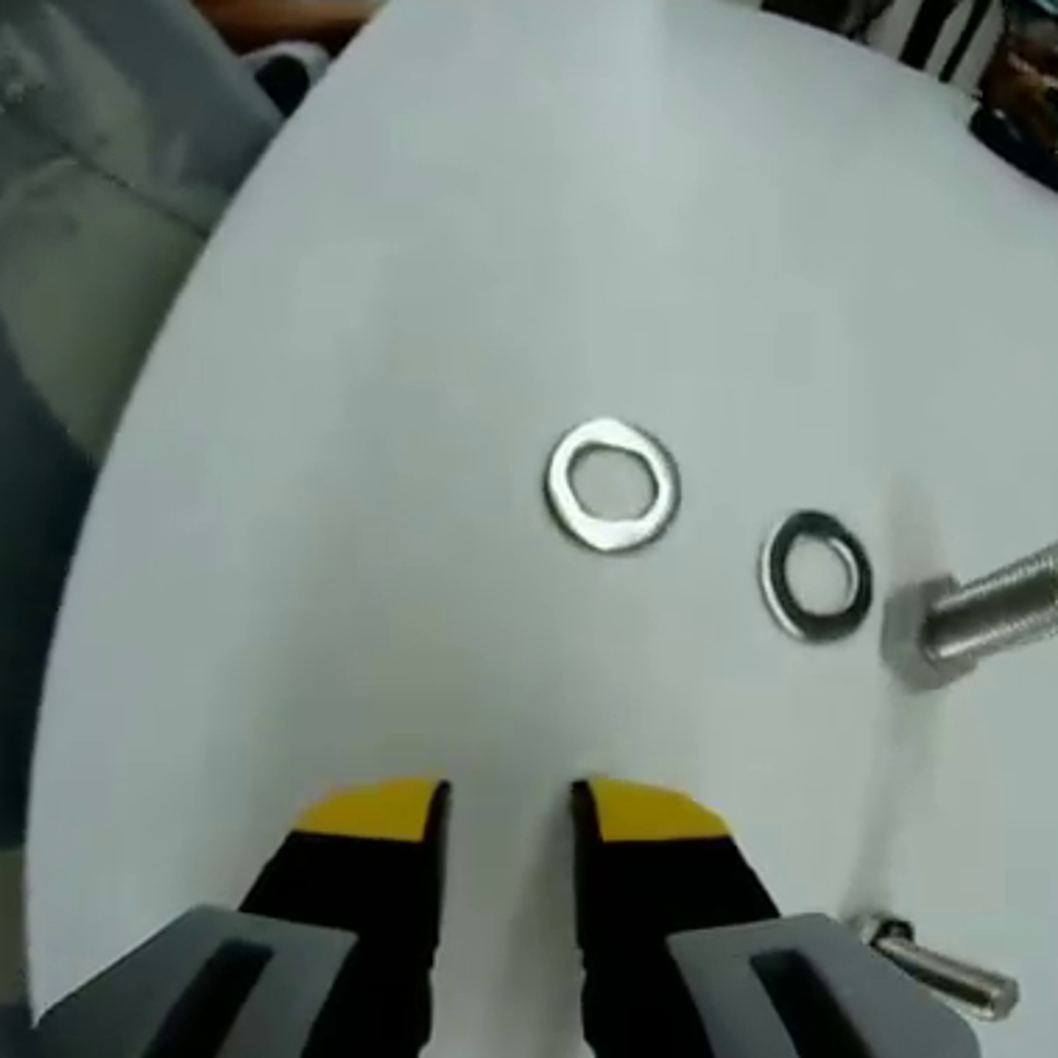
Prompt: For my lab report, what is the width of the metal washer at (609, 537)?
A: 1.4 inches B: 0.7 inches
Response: A: 1.4 inches

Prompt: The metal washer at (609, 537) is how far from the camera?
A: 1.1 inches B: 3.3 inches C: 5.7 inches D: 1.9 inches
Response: C: 5.7 inches

